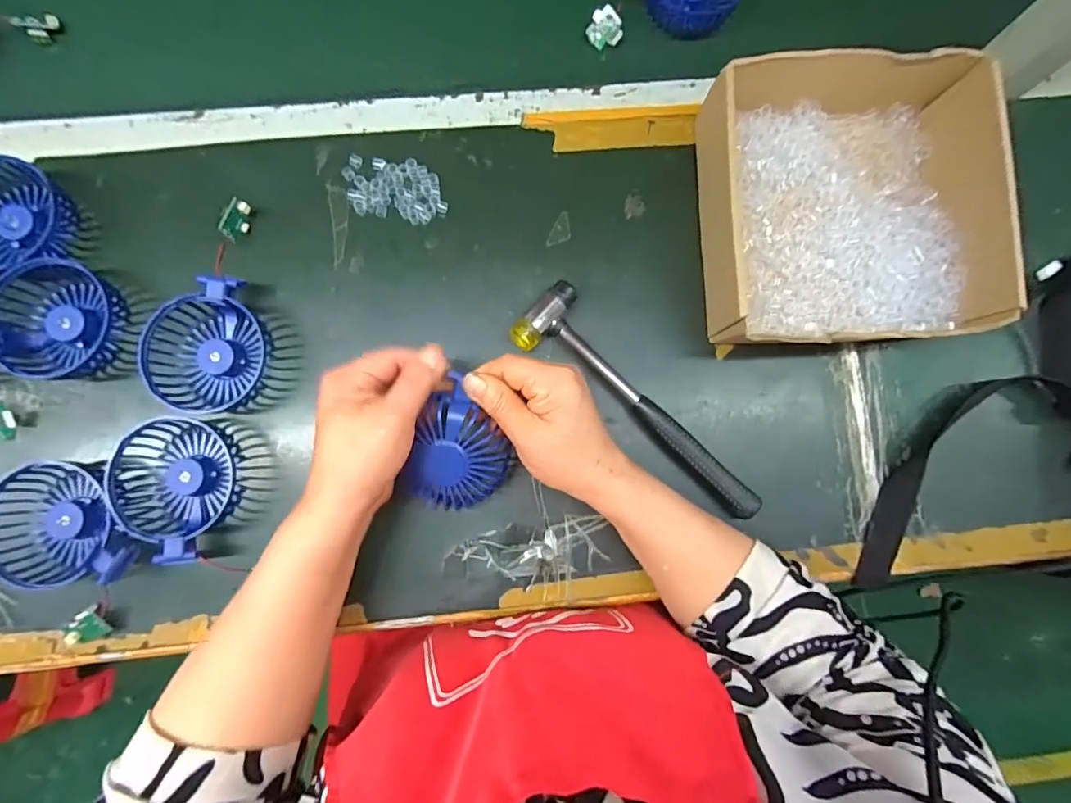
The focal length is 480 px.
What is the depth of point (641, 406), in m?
0.367
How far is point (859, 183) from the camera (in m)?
0.339
